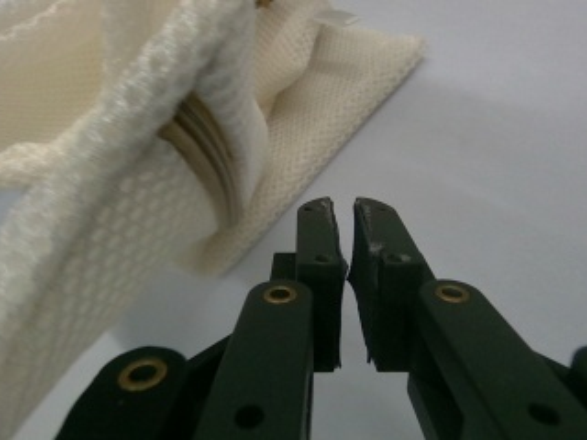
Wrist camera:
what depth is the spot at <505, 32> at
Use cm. Maybe 21.4 cm.
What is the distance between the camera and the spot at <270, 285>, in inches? Looks like 3.1 in.
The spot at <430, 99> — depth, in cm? About 21.1 cm.
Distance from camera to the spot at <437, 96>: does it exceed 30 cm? no
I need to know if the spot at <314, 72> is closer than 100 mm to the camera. no
